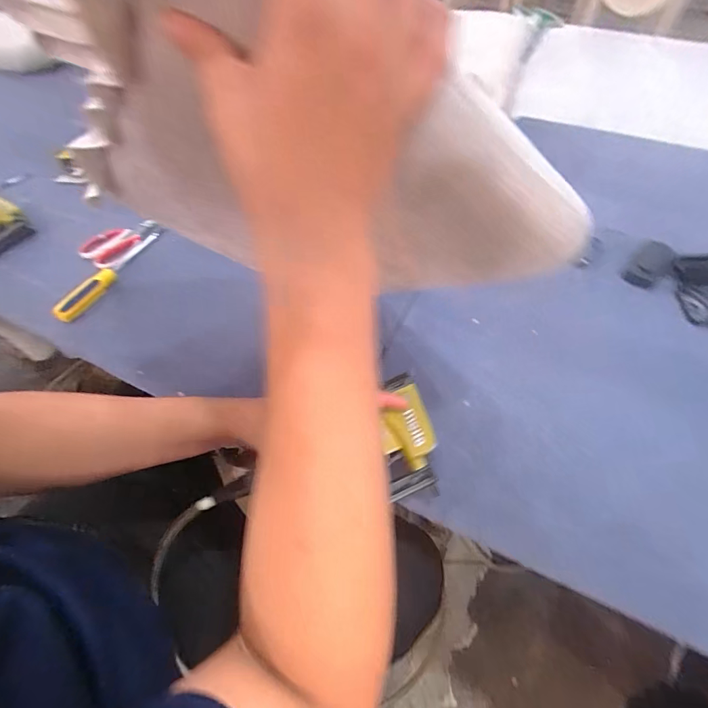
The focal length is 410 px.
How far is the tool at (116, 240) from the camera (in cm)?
75.8
